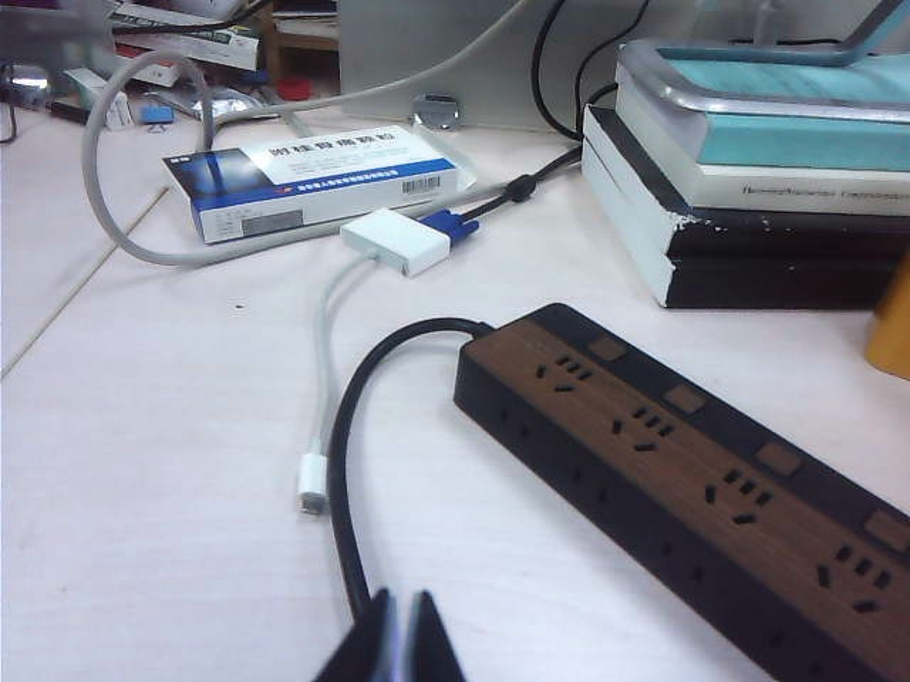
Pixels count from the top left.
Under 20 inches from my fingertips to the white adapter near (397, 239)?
Yes.
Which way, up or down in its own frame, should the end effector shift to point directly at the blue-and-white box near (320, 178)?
Down.
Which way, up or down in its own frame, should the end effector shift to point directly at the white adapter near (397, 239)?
Down.
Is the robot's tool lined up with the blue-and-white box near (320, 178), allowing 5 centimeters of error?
No.
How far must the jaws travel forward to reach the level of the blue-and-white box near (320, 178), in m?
0.385 meters.
